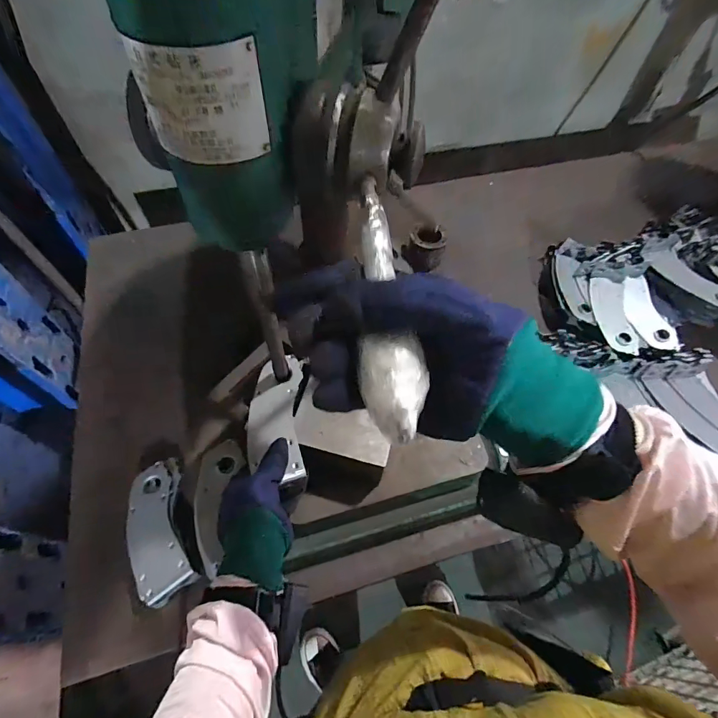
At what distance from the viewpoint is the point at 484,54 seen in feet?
3.579

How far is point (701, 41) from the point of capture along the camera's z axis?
52.19 inches

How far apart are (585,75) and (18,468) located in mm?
1929

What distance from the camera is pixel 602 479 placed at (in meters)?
0.236

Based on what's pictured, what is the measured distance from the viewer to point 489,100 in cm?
121.6

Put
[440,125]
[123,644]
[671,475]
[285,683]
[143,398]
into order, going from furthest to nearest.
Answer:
[440,125]
[285,683]
[143,398]
[123,644]
[671,475]

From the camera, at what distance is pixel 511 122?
144.0 cm

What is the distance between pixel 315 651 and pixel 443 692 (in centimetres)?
93.9

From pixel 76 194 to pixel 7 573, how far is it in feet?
2.780

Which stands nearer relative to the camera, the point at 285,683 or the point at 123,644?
the point at 123,644

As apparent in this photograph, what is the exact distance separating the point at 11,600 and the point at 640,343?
1108mm

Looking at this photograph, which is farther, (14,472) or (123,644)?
(14,472)

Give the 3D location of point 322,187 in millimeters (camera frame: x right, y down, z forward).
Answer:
(-27, -124, 296)

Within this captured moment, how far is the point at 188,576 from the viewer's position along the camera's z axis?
529mm

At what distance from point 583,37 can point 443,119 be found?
0.570 meters

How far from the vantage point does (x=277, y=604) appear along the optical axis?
0.401 m

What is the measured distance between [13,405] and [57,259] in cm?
38.2

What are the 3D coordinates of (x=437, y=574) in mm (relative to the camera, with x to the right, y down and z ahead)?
(230, 631, 1202)

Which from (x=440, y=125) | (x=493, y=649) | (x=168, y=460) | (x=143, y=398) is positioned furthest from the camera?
(x=440, y=125)

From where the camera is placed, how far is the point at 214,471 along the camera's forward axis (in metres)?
0.561

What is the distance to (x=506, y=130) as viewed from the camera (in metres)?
1.410

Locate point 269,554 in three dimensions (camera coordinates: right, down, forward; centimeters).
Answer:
(-9.0, 19.7, 41.2)

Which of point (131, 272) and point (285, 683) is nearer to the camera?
point (131, 272)
